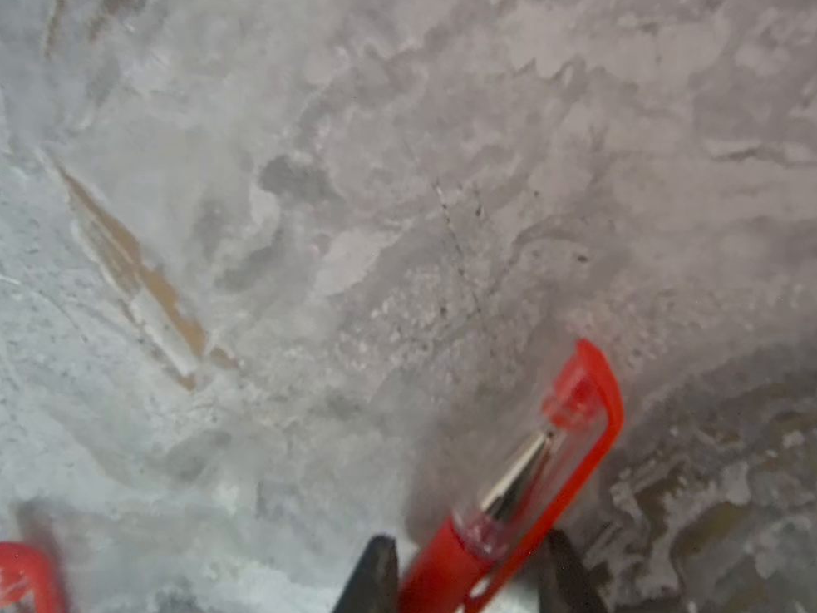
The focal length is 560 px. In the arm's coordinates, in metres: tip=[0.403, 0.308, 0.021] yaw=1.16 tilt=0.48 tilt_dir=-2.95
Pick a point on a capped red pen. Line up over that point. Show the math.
Capped red pen: at (483, 553)
Where the gripper would land: (475, 567)
Offset right in the picture: about 0.002 m
Offset up in the picture: about 0.003 m
Picture right, in the arm's axes = (cos(yaw), sin(yaw)) = (cos(1.16), sin(1.16)) = (0.399, 0.917)
Picture up, in the arm's axes = (-sin(yaw), cos(yaw)) = (-0.917, 0.399)
Move = offset right * picture right + offset up * picture up = 0.002 * (0.399, 0.917) + 0.003 * (-0.917, 0.399) = (-0.002, 0.003) m
New position = tip + move = (0.403, 0.308) + (-0.002, 0.003) = (0.401, 0.311) m
Distance to move = sqrt((-0.002)^2 + 0.003^2) = 0.004 m
Lined up already (within 0.02 m)? 0.004 < 0.02, so yes
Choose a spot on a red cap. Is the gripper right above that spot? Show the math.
Red cap: at (578, 414)
Where the gripper would land: (475, 567)
Offset right in the picture: about 0.017 m
Offset up in the picture: about 0.026 m
Picture right, in the arm's axes = (cos(yaw), sin(yaw)) = (cos(1.16), sin(1.16)) = (0.399, 0.917)
Picture up, in the arm's axes = (-sin(yaw), cos(yaw)) = (-0.917, 0.399)
Move = offset right * picture right + offset up * picture up = 0.017 * (0.399, 0.917) + 0.026 * (-0.917, 0.399) = (-0.017, 0.026) m
New position = tip + move = (0.403, 0.308) + (-0.017, 0.026) = (0.386, 0.334) m
Distance to move = sqrt((-0.017)^2 + 0.026^2) = 0.031 m
Lined up (within 0.02 m)? 0.031 >= 0.02, so no
